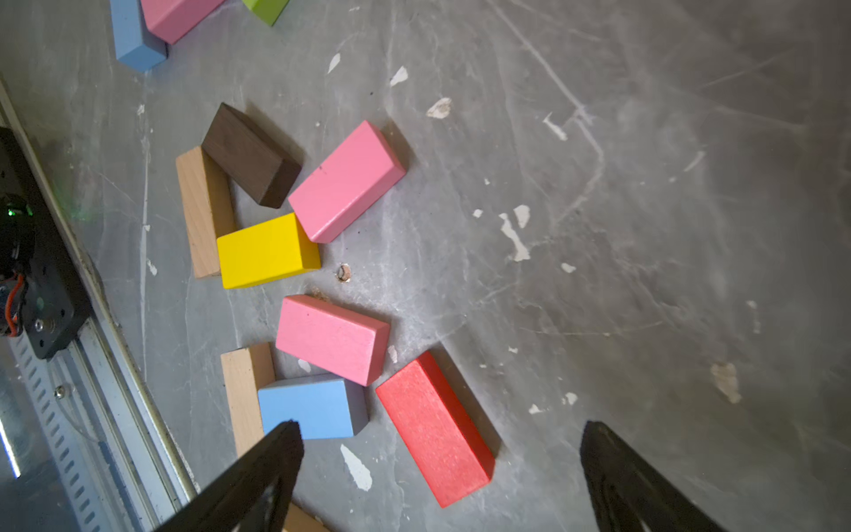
<question>To bring the yellow block at <270, 252> to the middle of the view, should the image content be dragged left or right?</question>
<answer>right</answer>
<question>Going left to right through the image, is the yellow block at <270, 252> the first of the yellow block at <270, 252> and the red block at <435, 427> you would count?</question>
<answer>yes</answer>
<question>Would you disagree or agree that, from the camera's view, the light blue block at <323, 401> is not on the gripper's left?</question>
<answer>disagree</answer>
